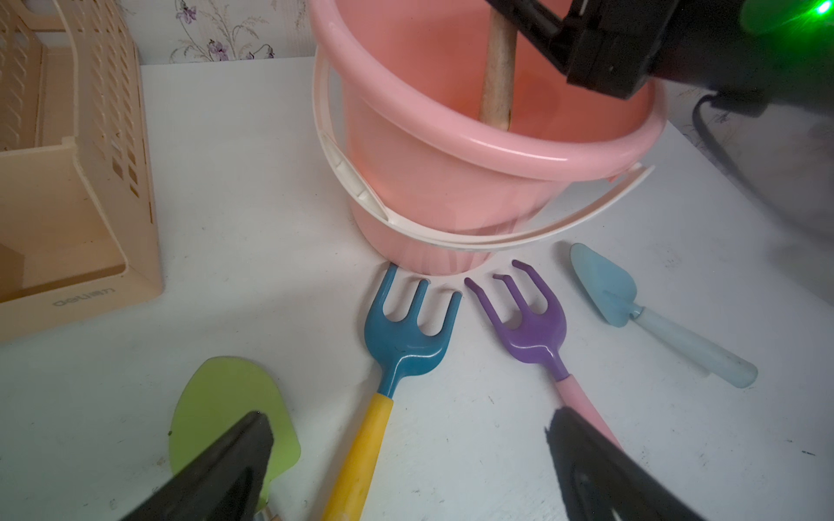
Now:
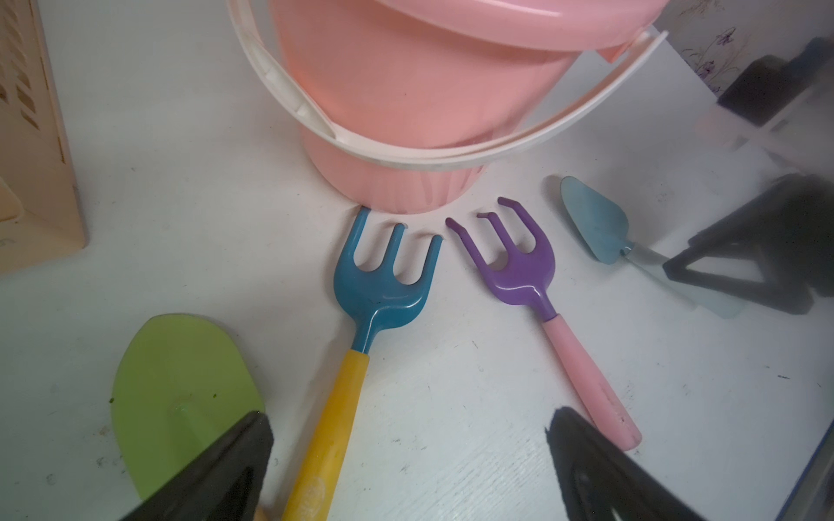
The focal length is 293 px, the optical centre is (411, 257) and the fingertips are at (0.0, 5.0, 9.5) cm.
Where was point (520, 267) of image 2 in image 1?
[533, 327]
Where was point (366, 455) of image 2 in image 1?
[388, 504]
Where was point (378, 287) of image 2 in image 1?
[403, 337]
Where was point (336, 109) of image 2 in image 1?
[388, 195]
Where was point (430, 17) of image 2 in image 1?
[470, 159]
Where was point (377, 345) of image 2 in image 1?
[400, 393]
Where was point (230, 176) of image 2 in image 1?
[281, 235]
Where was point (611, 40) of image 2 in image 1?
[608, 172]
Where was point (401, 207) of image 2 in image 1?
[427, 269]
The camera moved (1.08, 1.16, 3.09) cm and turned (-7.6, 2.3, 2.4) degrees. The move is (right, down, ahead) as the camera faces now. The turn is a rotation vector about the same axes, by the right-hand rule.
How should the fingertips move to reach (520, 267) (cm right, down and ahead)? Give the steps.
Same point in image 1: (533, 327)
Lens distortion: small, but non-square pixels can throw off triangulation
Depth by eye: about 25.1 cm
Right of the camera = (x - centre x) * depth / focal length = (520 - 411) * 25.1 / 293 = 9.3 cm
Down from the camera = (y - centre y) * depth / focal length = (267 - 257) * 25.1 / 293 = 0.9 cm
From the fingertips = (right, down, depth) - fingertips = (9.3, 0.9, 25.1) - (0.0, 5.0, 9.5) = (9.3, -4.1, 15.6) cm
Between the fingers? no
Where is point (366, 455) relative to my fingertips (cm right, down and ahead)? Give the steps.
Same point in image 1: (388, 504)
Lens distortion: small, but non-square pixels can throw off triangulation
Depth by eye: about 19.5 cm
Right of the camera: about -3.0 cm
Down from the camera: about 12.4 cm
From the fingertips = (right, down, depth) - fingertips = (-3.0, 12.4, 19.5) - (0.0, 5.0, 9.5) = (-3.0, 7.4, 10.0) cm
Between the fingers? no
